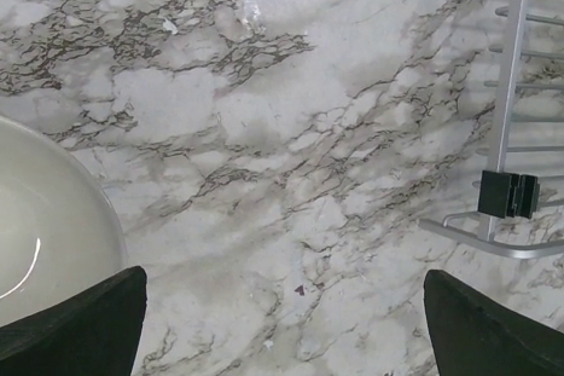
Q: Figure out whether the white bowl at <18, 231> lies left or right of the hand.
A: Left
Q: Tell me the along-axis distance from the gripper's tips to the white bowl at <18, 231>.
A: 7.1cm
